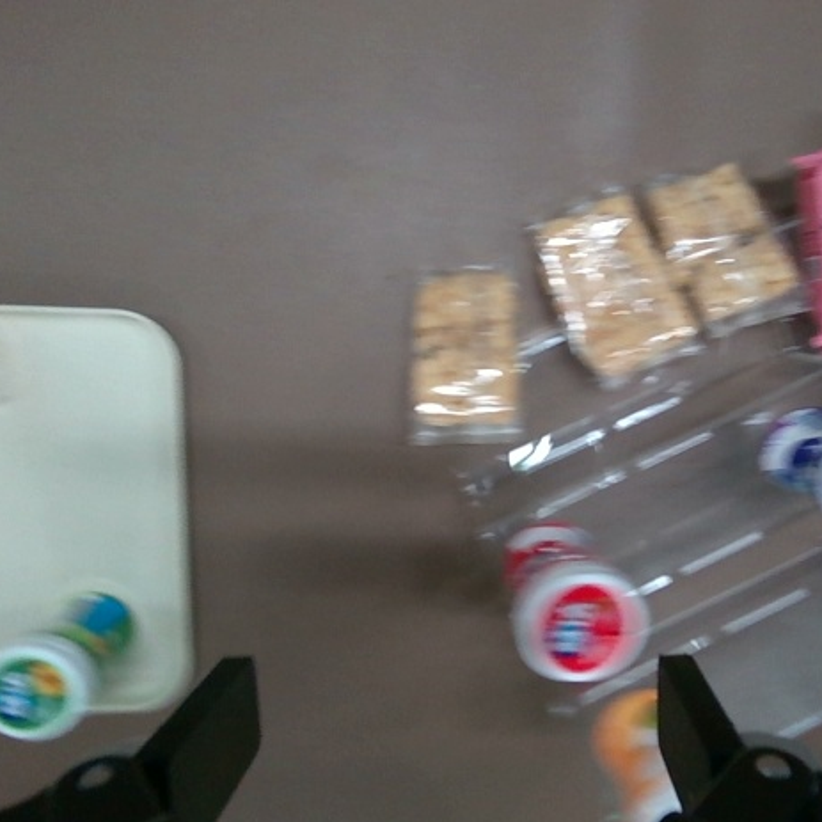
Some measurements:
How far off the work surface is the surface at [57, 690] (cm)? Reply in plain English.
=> It's 8.1 cm up.
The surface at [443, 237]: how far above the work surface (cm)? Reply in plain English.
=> Its height is 0.0 cm.
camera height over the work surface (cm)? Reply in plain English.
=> The camera is at 45.6 cm.
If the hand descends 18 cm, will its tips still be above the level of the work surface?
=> yes
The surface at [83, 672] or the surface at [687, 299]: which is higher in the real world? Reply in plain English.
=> The surface at [83, 672] is higher.
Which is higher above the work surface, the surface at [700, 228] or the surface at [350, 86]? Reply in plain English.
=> It's the surface at [700, 228].
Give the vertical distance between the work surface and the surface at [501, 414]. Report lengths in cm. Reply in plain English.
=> It's 5.7 cm up.
